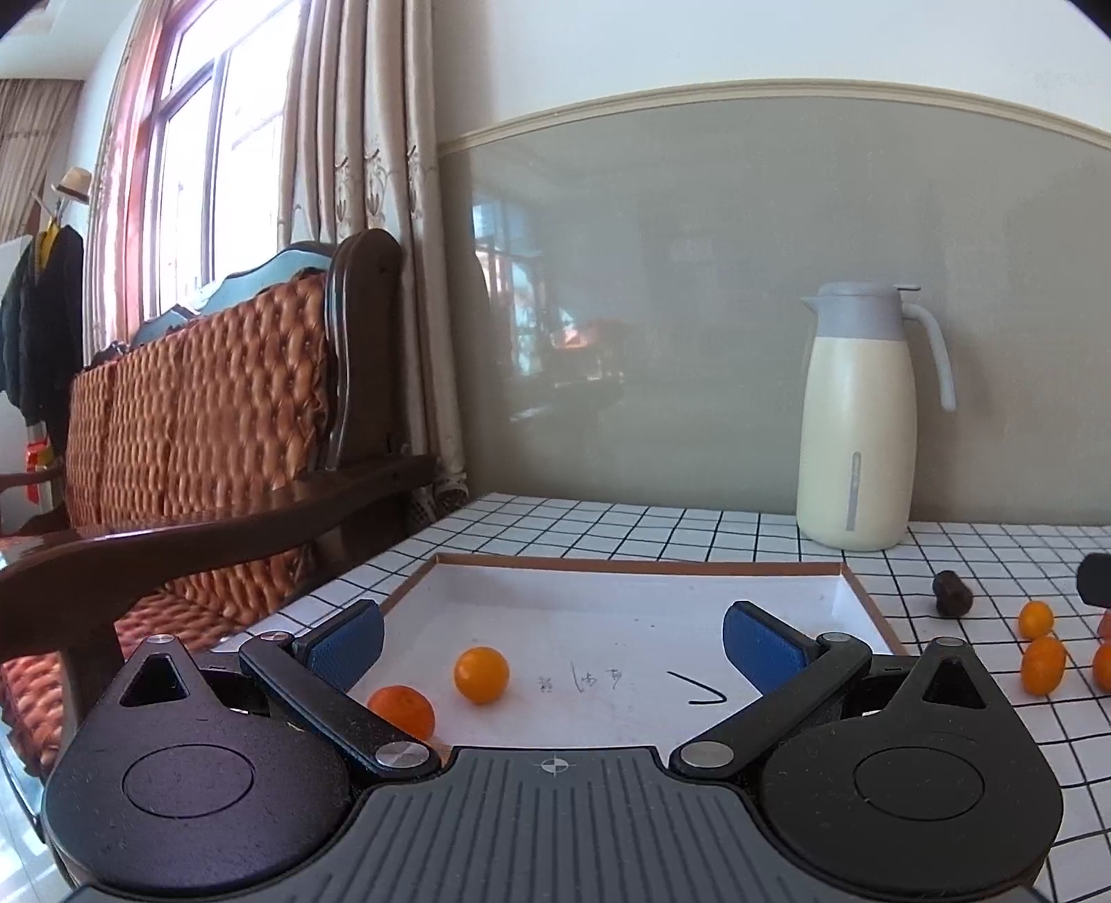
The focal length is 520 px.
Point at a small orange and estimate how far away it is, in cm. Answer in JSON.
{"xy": [480, 675], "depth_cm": 29.3}
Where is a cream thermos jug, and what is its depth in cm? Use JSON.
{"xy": [858, 409], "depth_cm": 44.4}
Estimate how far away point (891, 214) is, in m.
0.48
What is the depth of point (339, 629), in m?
0.11
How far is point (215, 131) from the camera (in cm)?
107.1
